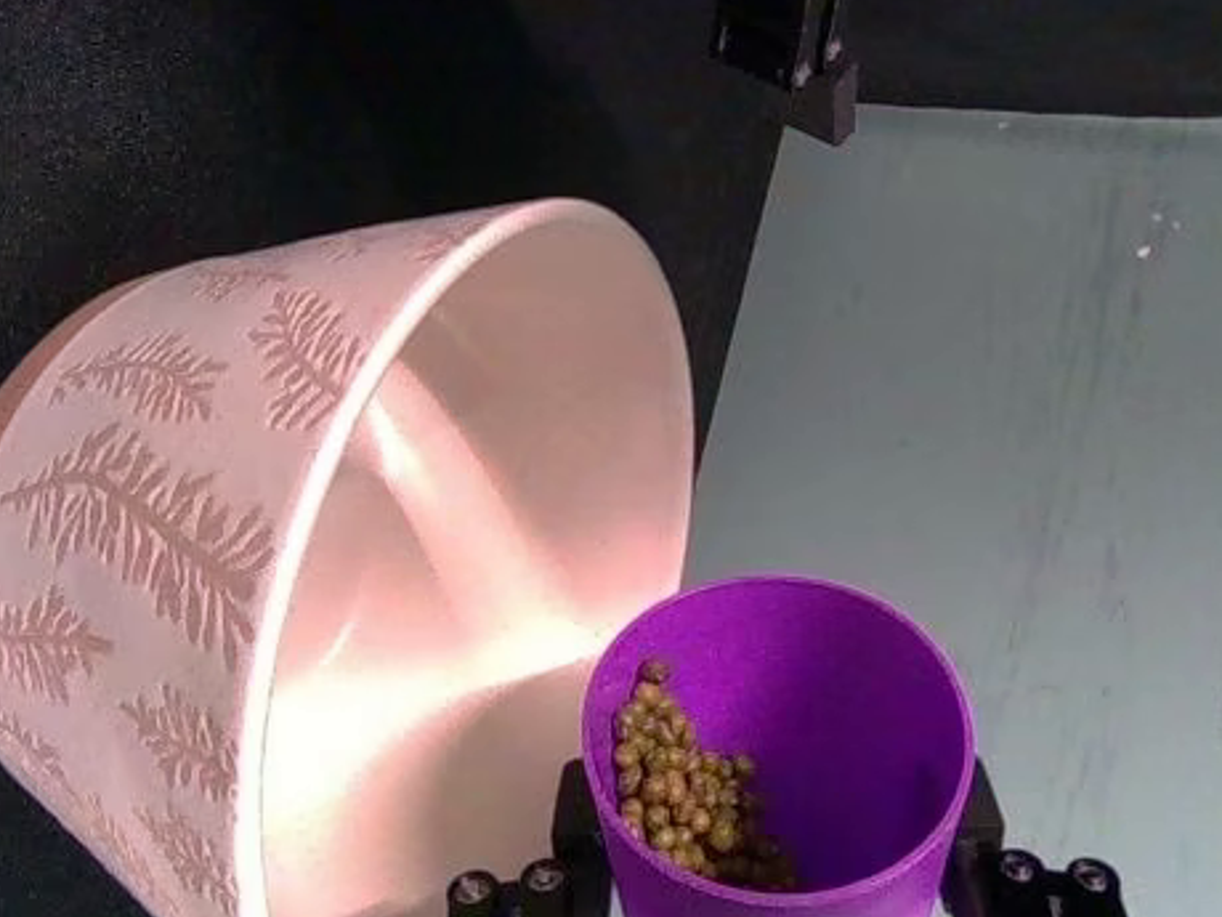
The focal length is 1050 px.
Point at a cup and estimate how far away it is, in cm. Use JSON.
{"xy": [798, 673], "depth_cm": 16.2}
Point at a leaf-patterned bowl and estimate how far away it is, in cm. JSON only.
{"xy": [304, 527], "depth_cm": 11.5}
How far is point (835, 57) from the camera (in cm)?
20.0
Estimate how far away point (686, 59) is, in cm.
38.1
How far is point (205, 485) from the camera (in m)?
0.124
